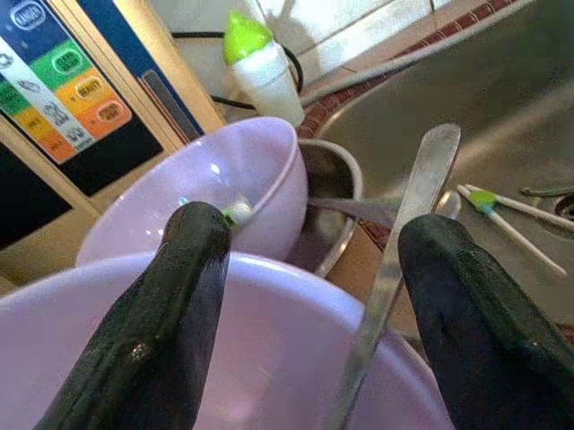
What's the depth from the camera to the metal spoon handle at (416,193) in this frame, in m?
0.126 m or so.
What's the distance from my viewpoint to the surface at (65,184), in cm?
That's 27.1 cm.
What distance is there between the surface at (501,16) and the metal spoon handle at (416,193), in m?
Approximately 0.356 m.
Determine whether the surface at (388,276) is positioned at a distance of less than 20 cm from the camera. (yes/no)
yes
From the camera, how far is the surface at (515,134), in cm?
About 43.5 cm.
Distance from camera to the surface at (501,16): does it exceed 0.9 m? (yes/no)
no
